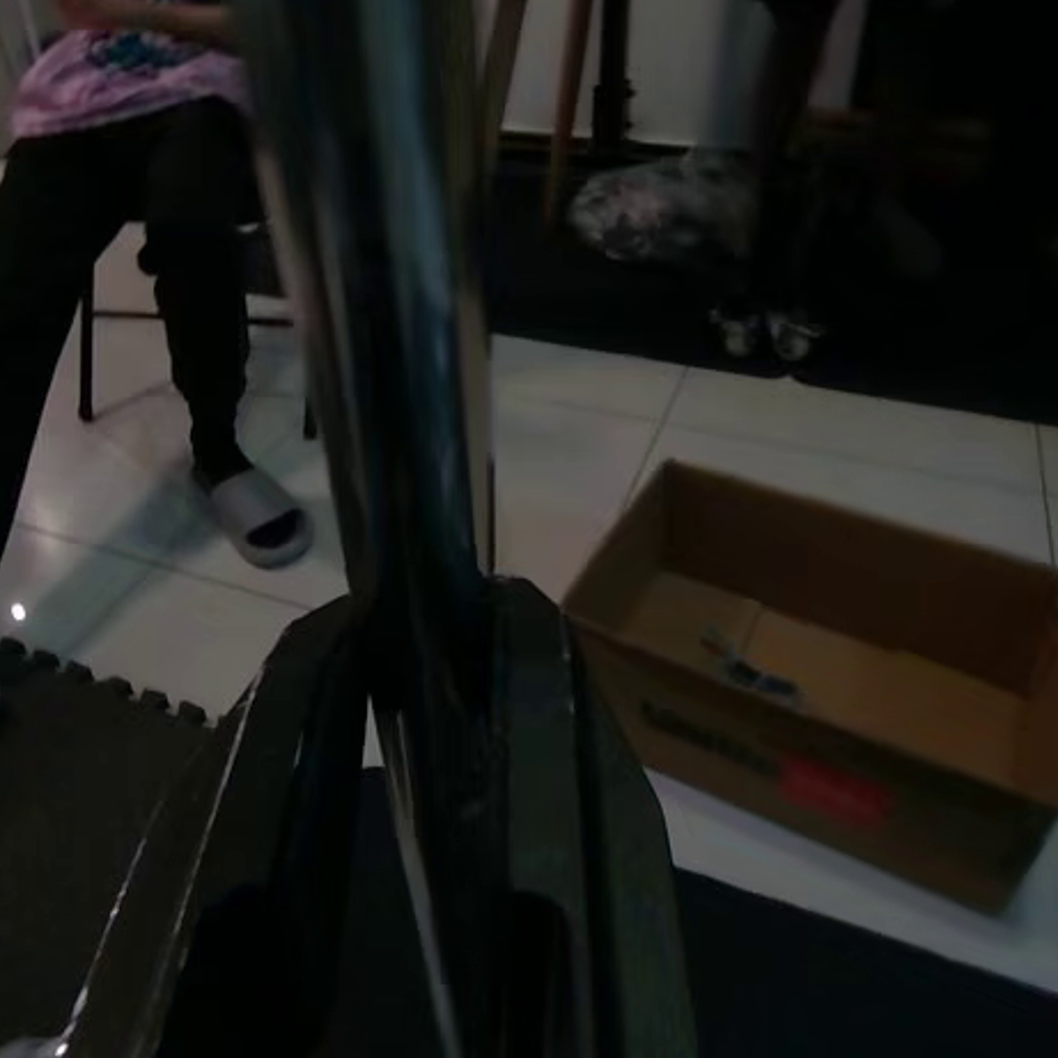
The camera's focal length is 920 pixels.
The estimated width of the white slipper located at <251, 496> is 9.1 centimetres.
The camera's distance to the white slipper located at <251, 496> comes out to 116.5 centimetres.
